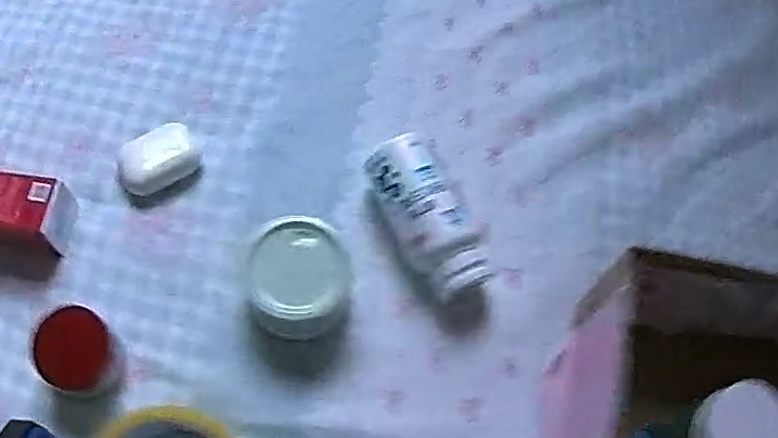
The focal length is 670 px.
(1) With y measured downward from the top of the image, whose center has the higher y number, the white-lidded jar seen at column 747, row 430 or the small dark-capped jar seen at column 74, row 348?
Solution: the white-lidded jar
(2) Is the white-lidded jar seen at column 747, row 430 the wrong answer to 'which is more to the right in this image, the white-lidded jar seen at column 747, row 430 or the pale green jar seen at column 299, row 277?'
Solution: no
(3) The pale green jar seen at column 299, row 277 is not as close as the white-lidded jar seen at column 747, row 430 to which side edge of the photo, right or left?
Solution: right
(4) With the camera held level facing north, which way from centre lies the white earbud case seen at column 158, row 157, west or east?
Solution: west
